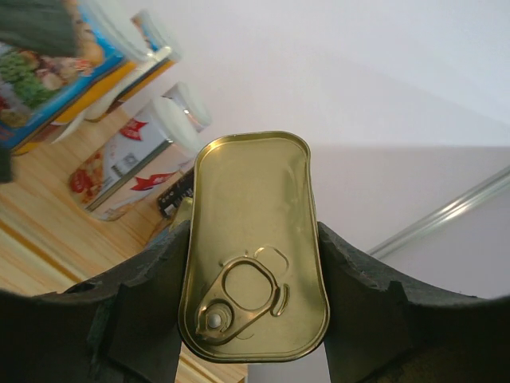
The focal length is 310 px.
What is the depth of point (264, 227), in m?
0.124
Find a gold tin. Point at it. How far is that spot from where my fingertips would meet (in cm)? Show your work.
Where the fingertips would meet: at (253, 226), depth: about 14.9 cm
Gold tin: at (253, 307), depth: about 10.9 cm
Forward = object depth - fingertip depth = 10.9 - 14.9 = -4.0 cm
Right of the fingertips: about 0.1 cm
Down from the fingertips: about 2.4 cm
Straight-line distance = sqrt(forward^2 + right^2 + down^2) = sqrt((-4.0)^2 + 0.1^2 + 2.4^2) = 4.7 cm
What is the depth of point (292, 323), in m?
0.104
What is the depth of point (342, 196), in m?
0.747
